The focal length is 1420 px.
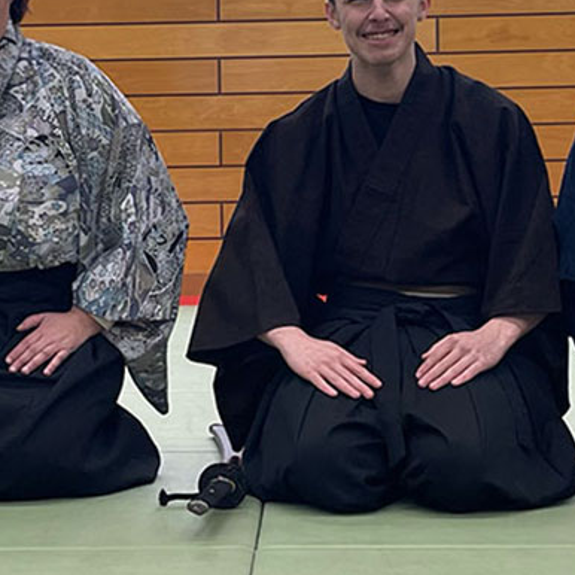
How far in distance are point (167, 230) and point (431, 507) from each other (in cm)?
79

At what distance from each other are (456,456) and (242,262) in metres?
0.59

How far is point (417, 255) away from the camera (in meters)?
2.91

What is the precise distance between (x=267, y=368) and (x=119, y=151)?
559 mm

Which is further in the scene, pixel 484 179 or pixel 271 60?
pixel 271 60

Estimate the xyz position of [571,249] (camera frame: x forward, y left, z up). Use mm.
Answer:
(2863, -559, 78)

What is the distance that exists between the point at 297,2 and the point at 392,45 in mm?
4109

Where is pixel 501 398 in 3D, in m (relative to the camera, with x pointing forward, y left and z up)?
(2.81, -0.41, -0.21)

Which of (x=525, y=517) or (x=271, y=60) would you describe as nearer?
(x=525, y=517)

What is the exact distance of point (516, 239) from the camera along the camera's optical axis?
288 centimetres

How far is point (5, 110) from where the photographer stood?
9.69ft

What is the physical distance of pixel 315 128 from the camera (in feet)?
9.69

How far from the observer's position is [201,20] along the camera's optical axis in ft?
22.5

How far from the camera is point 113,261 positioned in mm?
2952

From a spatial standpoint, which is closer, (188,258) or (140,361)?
(140,361)

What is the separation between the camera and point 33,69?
300 cm

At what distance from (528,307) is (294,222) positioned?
1.63ft

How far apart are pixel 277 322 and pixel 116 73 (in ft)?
13.9

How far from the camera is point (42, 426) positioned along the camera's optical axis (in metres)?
2.84

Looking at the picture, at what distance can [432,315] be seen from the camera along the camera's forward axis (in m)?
2.92

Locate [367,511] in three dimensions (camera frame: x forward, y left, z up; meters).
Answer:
(2.79, -0.15, -0.42)
